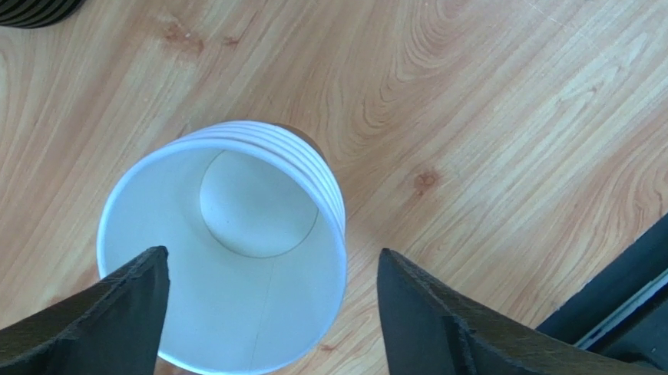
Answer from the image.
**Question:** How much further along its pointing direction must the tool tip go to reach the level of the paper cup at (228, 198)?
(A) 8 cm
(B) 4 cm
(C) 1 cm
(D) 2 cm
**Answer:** A

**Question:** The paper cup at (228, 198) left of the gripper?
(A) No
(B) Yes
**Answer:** B

